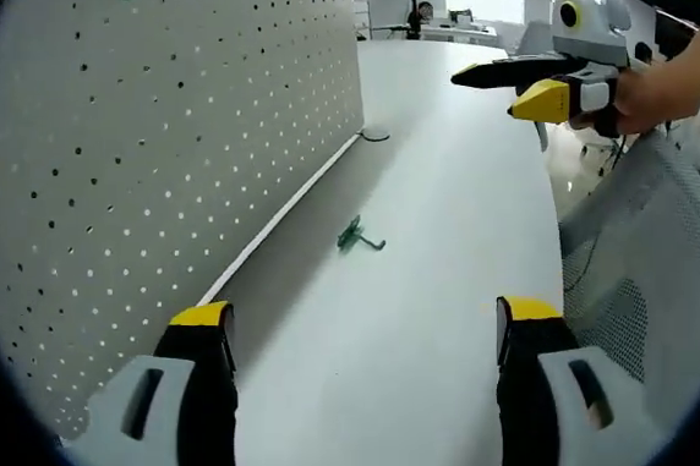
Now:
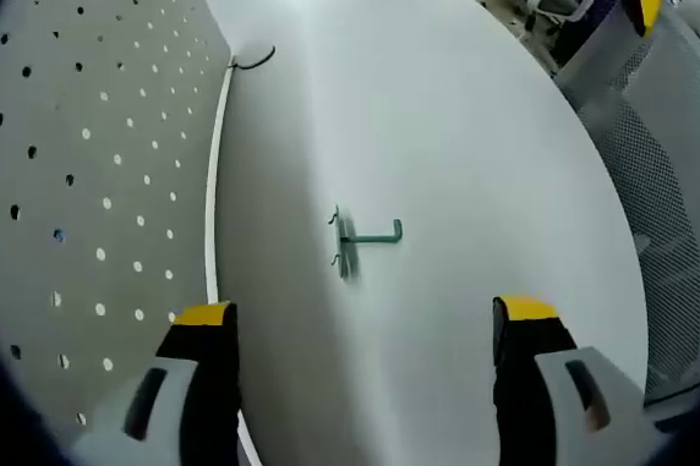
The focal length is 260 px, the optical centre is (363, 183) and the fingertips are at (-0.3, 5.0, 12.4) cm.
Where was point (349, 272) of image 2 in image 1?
[344, 248]
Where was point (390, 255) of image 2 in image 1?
[370, 252]
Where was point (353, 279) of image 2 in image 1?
[343, 252]
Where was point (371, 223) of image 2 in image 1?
[372, 235]
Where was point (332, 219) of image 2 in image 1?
[354, 220]
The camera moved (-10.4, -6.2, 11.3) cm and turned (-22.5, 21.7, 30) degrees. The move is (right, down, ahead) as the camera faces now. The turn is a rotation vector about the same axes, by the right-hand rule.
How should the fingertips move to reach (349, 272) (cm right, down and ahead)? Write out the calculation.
In image 1: (344, 248)
Lens distortion: small
Corrected for the turn = (344, 248) rotated by (22.5, -21.7, -30) degrees = (254, 177)
Disparity in x = 254 - 349 = -95 px
Pixels from centre = 254 - 363 = -109 px
Depth = (focal length * move right - pixels from centre * move ahead) / disparity = (260 * (-10.4) - (-109) * 11.3) / (-95) = (-2704 - (-1231.7)) / (-95) = -1472.3 / (-95) = 15.5 cm
Right of the camera: about -0.9 cm
Down from the camera: about 5.5 cm
Offset = (right, down, depth) - fingertips = (-0.9, 5.5, 15.5) - (-0.3, 5.0, 12.4) = (-0.6, 0.5, 3.1) cm
Would closing now pinch that exact spot? no
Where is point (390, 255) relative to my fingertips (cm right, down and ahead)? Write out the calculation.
In image 1: (370, 252)
Lens distortion: small
Corrected for the turn = (370, 252) rotated by (22.5, -21.7, -30) degrees = (280, 166)
Disparity in x = 280 - 390 = -110 px
Pixels from centre = 280 - 363 = -83 px
Depth = (focal length * move right - pixels from centre * move ahead) / disparity = (260 * (-10.4) - (-83) * 11.3) / (-110) = (-2704 - (-937.9)) / (-110) = -1766.1 / (-110) = 16.1 cm
Right of the camera: about 1.8 cm
Down from the camera: about 4.5 cm
Offset = (right, down, depth) - fingertips = (1.8, 4.5, 16.1) - (-0.3, 5.0, 12.4) = (2.1, -0.5, 3.7) cm
Would closing now pinch that exact spot? no
